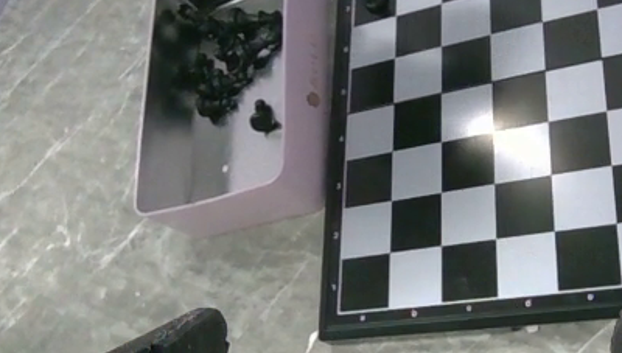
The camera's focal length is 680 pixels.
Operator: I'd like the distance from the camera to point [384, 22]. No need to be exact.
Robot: That's 45 centimetres.
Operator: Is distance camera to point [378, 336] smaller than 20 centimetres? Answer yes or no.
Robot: no
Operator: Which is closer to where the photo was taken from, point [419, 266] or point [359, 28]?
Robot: Point [419, 266], it seems.
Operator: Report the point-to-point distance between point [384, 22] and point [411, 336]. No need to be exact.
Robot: 20 centimetres
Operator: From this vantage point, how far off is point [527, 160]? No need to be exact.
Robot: Roughly 35 centimetres.
